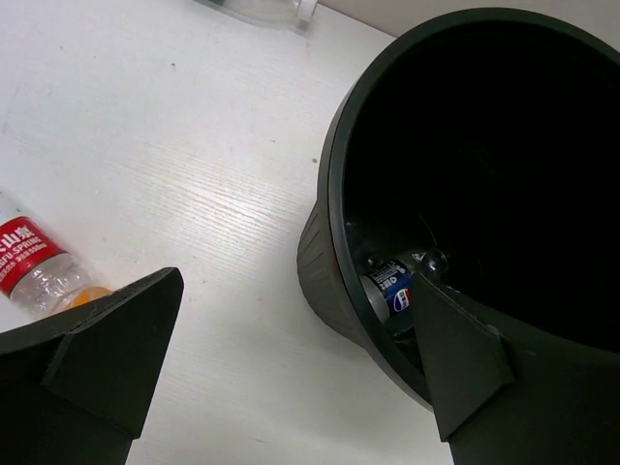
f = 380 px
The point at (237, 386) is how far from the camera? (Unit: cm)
About 41.1 cm from the camera.
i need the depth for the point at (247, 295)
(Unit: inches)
16.9 in.
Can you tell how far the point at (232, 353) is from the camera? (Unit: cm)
Roughly 41.6 cm from the viewpoint.
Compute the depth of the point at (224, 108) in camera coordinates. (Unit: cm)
46.7 cm.
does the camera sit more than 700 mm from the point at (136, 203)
no
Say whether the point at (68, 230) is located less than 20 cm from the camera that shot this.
no
